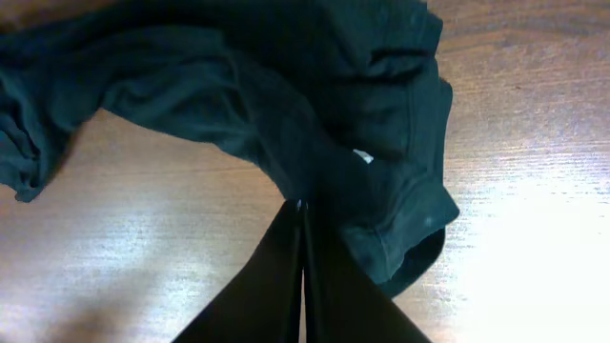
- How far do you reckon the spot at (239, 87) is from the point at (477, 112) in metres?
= 0.179
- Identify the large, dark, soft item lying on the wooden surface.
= It is a piece of dark fabric, possibly a garment.
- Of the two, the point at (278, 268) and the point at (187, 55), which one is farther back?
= point at (187, 55)
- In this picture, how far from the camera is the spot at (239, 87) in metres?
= 0.245
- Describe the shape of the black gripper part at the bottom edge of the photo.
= It is roughly triangular, narrowing to a point towards the top.
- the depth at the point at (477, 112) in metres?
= 0.220
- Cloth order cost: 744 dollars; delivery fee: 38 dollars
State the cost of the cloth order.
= The cloth order cost 744 dollars.
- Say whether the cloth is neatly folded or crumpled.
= Crumpled
